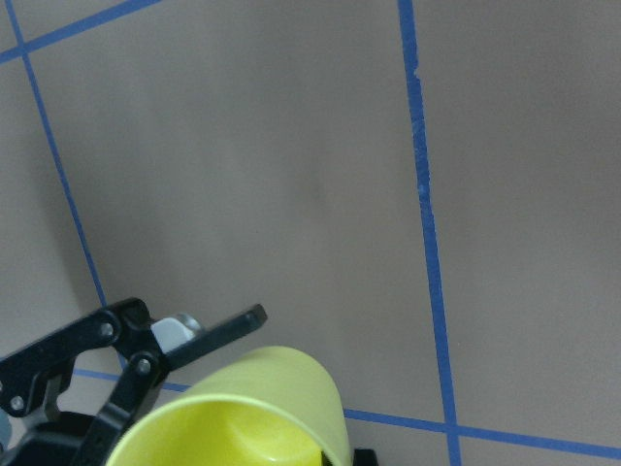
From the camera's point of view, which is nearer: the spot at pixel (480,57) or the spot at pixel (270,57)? spot at pixel (480,57)
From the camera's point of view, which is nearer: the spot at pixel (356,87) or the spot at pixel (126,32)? spot at pixel (356,87)
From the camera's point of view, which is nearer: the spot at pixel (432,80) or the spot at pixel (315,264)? spot at pixel (432,80)
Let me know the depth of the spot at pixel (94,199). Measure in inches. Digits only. 19.3
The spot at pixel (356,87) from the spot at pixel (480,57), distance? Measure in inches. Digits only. 3.4
